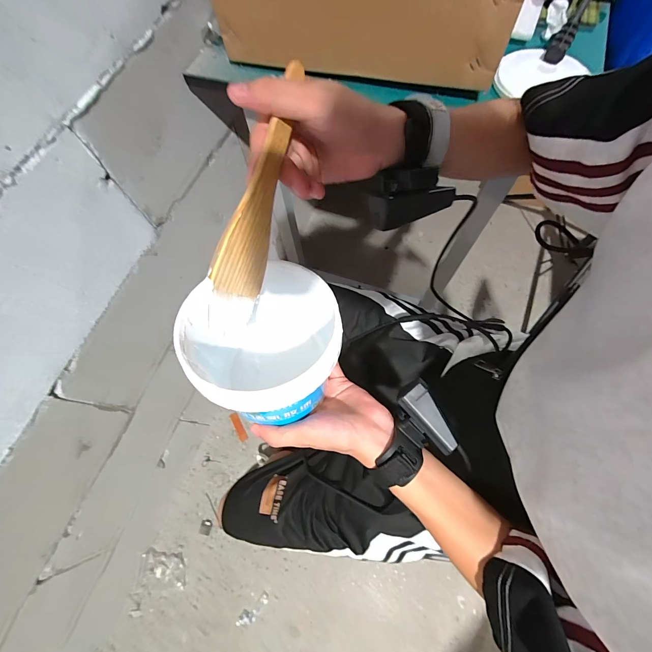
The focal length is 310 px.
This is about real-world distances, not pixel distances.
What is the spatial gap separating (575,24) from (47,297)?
83.7 cm

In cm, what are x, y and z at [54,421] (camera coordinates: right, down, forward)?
(-41.7, 14.6, 47.9)

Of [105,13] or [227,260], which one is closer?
[227,260]

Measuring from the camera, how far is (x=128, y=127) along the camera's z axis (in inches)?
17.62

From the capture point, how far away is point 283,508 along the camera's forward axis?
44.6cm

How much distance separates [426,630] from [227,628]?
0.50 meters

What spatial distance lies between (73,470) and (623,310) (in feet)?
2.51

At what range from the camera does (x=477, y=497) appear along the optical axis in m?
0.30

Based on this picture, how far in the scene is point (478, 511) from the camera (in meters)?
0.29

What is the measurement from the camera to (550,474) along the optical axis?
0.747ft

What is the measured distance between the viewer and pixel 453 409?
353 millimetres

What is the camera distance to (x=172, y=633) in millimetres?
788

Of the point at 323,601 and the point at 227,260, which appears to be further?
the point at 323,601

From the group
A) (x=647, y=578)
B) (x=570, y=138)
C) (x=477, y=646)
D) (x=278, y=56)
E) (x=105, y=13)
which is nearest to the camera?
(x=647, y=578)

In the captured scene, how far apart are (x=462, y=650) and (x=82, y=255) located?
114.1 centimetres

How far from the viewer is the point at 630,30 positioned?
84.1 cm

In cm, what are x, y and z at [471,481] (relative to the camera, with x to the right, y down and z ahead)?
(14.7, 15.7, 31.5)

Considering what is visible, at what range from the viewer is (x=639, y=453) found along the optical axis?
170 millimetres

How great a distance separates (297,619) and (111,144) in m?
1.08

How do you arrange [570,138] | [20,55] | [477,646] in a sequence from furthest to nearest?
[477,646] > [20,55] > [570,138]

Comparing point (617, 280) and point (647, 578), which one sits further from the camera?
point (617, 280)

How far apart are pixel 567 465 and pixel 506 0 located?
46.2cm

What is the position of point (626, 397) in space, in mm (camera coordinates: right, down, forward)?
(171, 41, 177)
